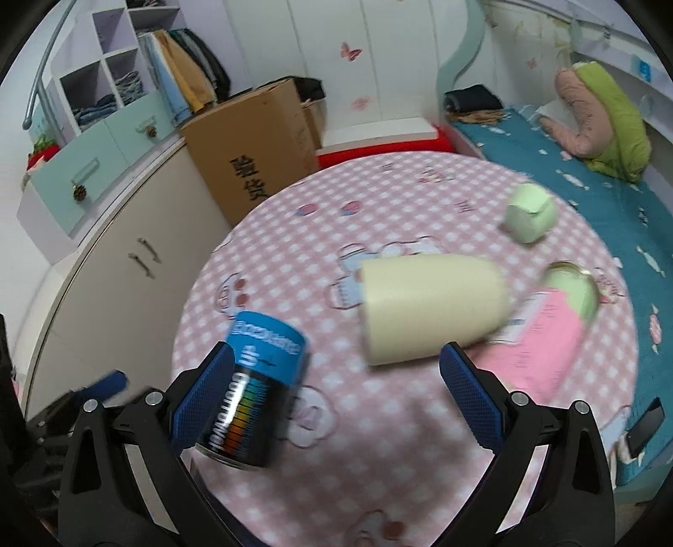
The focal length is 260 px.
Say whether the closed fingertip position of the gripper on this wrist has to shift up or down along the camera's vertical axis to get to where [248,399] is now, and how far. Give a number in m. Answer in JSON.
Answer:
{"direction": "down", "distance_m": 0.046}

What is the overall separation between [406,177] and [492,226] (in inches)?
6.22

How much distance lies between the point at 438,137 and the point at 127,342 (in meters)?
1.618

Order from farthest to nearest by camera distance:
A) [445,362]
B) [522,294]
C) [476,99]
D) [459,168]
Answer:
[476,99] > [459,168] > [522,294] > [445,362]

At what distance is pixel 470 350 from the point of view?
0.599 ft

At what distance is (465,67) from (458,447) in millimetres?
1791

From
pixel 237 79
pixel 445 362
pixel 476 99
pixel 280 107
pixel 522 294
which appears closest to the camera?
pixel 445 362

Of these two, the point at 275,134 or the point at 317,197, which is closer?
the point at 317,197

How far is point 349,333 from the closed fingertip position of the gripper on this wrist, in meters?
0.100

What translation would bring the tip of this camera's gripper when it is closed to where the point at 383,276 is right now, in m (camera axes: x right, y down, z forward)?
(0.028, -0.033, 0.031)

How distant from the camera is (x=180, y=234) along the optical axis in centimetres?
86.2

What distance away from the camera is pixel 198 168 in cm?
94.8

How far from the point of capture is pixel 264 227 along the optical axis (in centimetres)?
36.6

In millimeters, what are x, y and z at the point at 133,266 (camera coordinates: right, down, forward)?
(-639, -13, 624)

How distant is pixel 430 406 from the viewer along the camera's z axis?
16.8 centimetres

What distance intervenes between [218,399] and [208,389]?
0.035 feet

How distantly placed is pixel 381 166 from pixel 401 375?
0.336m

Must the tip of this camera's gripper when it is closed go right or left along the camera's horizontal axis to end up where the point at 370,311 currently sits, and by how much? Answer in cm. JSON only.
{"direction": "right", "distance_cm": 1.9}

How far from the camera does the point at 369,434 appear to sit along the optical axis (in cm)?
16.5

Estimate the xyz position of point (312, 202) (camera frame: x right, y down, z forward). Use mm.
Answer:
(-37, -102, 377)

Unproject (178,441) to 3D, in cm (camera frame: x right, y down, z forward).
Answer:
(-4.8, 5.1, 5.4)

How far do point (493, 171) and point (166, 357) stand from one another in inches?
40.45

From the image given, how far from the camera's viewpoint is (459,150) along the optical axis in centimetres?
118.6

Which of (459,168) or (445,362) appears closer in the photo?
(445,362)

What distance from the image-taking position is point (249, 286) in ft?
0.964

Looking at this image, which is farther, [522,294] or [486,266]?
[522,294]

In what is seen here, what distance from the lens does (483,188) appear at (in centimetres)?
31.6
